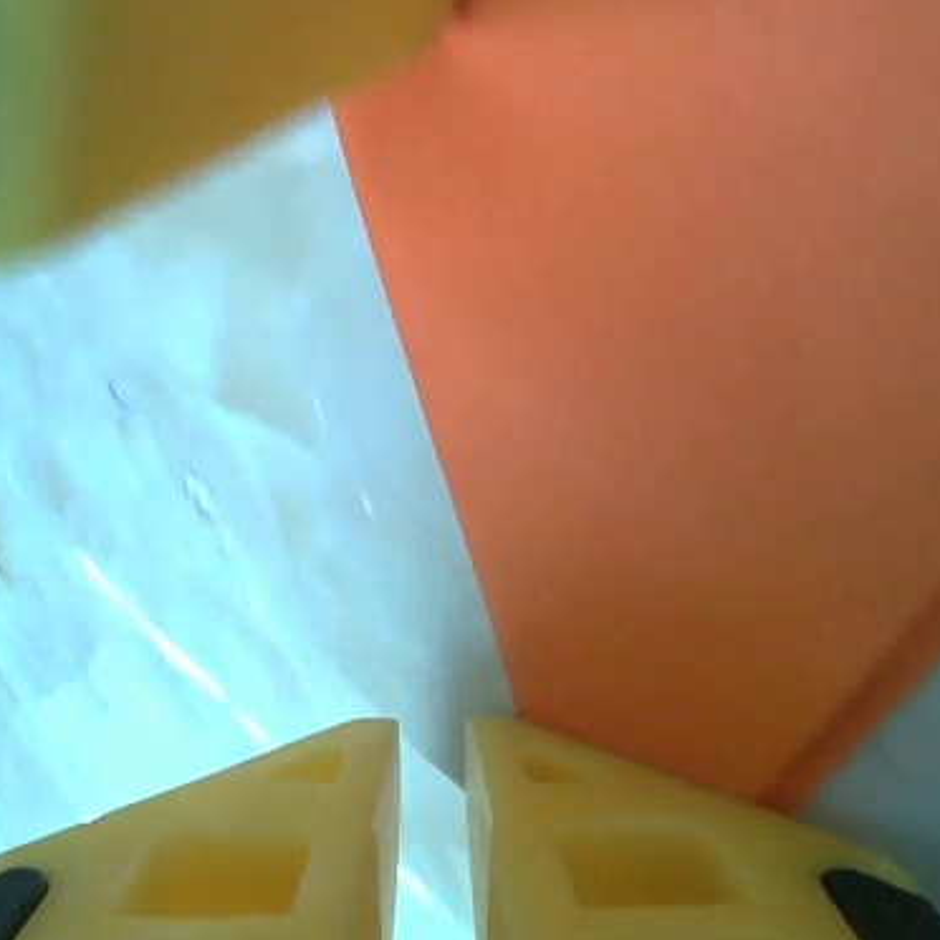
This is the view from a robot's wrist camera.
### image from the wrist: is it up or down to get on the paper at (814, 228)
Move the hand up.

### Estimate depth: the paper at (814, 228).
2.3 inches, roughly.

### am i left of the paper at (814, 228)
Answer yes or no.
Yes.

